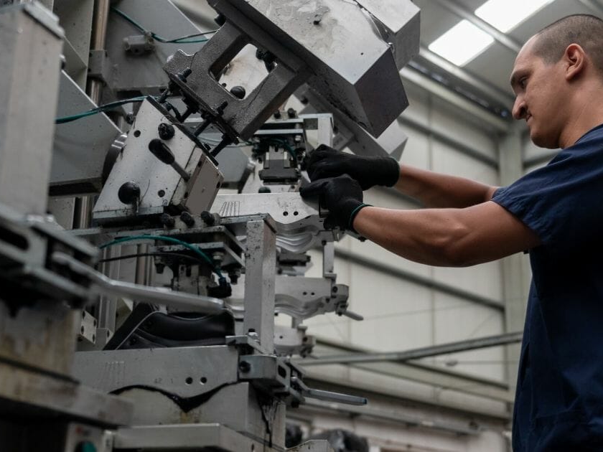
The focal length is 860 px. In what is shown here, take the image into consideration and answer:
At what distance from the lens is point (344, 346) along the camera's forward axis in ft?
23.9

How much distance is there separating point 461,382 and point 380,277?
154 cm

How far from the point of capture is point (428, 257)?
4.48 ft

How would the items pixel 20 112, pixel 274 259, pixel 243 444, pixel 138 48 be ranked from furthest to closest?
pixel 138 48 → pixel 274 259 → pixel 243 444 → pixel 20 112

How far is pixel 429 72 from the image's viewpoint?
8447mm

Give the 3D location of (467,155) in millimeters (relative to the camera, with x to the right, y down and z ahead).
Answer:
(1765, -752, 9078)

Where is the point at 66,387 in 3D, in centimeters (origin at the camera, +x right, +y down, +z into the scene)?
(-23, 16, 86)

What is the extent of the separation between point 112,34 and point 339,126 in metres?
0.78

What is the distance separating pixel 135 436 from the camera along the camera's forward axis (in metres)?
1.21

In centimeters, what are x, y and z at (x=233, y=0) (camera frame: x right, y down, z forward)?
(-13, -43, 166)

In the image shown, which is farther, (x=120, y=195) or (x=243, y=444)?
(x=120, y=195)

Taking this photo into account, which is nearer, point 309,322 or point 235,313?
point 235,313

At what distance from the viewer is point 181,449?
1199mm

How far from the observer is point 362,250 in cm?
750

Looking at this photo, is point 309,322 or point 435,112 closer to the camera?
point 309,322

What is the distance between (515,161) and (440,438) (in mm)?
3099

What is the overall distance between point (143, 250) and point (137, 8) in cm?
72

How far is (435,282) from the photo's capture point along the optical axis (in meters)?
8.16

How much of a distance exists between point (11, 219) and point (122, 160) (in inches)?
35.1

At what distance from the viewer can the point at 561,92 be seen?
1492 mm

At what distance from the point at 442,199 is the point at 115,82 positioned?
1.02m

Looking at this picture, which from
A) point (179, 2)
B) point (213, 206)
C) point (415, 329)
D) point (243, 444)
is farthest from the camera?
point (415, 329)

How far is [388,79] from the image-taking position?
171 cm
